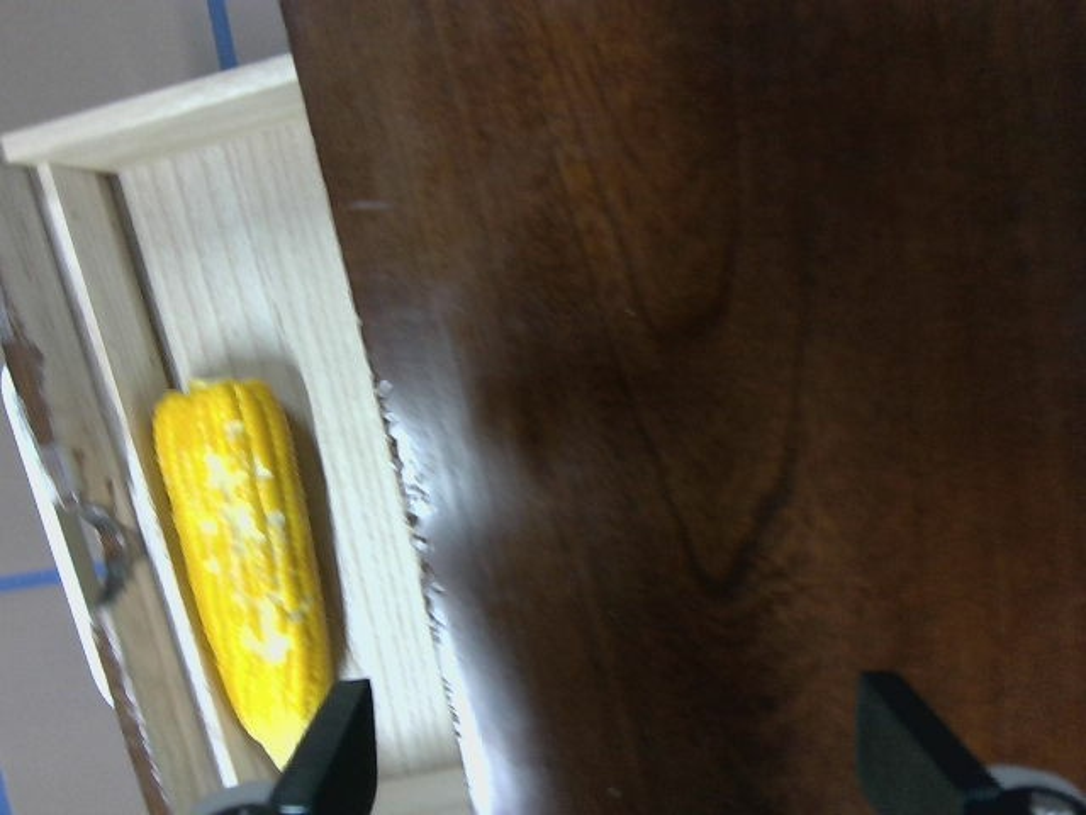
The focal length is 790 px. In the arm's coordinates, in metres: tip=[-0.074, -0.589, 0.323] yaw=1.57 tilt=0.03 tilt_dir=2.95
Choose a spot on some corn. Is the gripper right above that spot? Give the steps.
Corn: pixel (224, 445)
Going straight down, the gripper lands at: (584, 555)
Error right in the picture ≈ -0.136 m
Error up in the picture ≈ 0.036 m
Picture right, in the arm's axes = (cos(yaw), sin(yaw)) = (cos(1.57), sin(1.57)) = (0.001, 1.000)
Picture up, in the arm's axes = (-sin(yaw), cos(yaw)) = (-1.000, 0.001)
Move = error right · picture right + error up · picture up = -0.136 · (0.001, 1.000) + 0.036 · (-1.000, 0.001) = (-0.036, -0.136) m
Target = tip + move = (-0.074, -0.589) + (-0.036, -0.136) = (-0.110, -0.725) m
Length of the move = √((-0.036)² + (-0.136)²) = 0.141 m
Lined up (within 0.02 m)? 0.141 ≥ 0.02, so no
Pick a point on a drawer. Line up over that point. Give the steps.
Drawer: pixel (172, 258)
Going straight down, the gripper lands at: (584, 555)
Error right in the picture ≈ -0.171 m
Error up in the picture ≈ 0.112 m
Picture right, in the arm's axes = (cos(yaw), sin(yaw)) = (cos(1.57), sin(1.57)) = (0.001, 1.000)
Picture up, in the arm's axes = (-sin(yaw), cos(yaw)) = (-1.000, 0.001)
Move = error right · picture right + error up · picture up = -0.171 · (0.001, 1.000) + 0.112 · (-1.000, 0.001) = (-0.112, -0.171) m
Target = tip + move = (-0.074, -0.589) + (-0.112, -0.171) = (-0.186, -0.760) m
Length of the move = √((-0.112)² + (-0.171)²) = 0.204 m
Lined up to begin with (within 0.02 m)? 0.204 ≥ 0.02, so no
